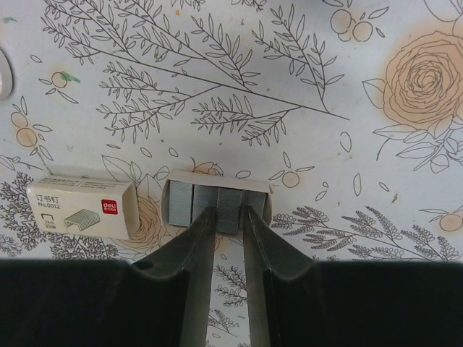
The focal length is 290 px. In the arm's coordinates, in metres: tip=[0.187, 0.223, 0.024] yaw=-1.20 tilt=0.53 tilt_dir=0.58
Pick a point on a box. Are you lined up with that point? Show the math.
Box: pixel (69, 205)
Where the gripper would land: (229, 212)
Gap right in the picture ≈ -0.086 m
Gap up in the picture ≈ 0.002 m
Picture right, in the arm's axes = (cos(yaw), sin(yaw)) = (cos(-1.20), sin(-1.20)) = (0.362, -0.932)
Picture up, in the arm's axes = (-sin(yaw), cos(yaw)) = (0.932, 0.362)
Move = gap right × picture right + gap up × picture up = -0.086 × (0.362, -0.932) + 0.002 × (0.932, 0.362) = (-0.029, 0.081) m
New position = tip + move = (0.187, 0.223) + (-0.029, 0.081) = (0.158, 0.304) m
Distance to move = √((-0.029)² + 0.081²) = 0.086 m
Lined up (within 0.02 m)? 0.086 ≥ 0.02, so no
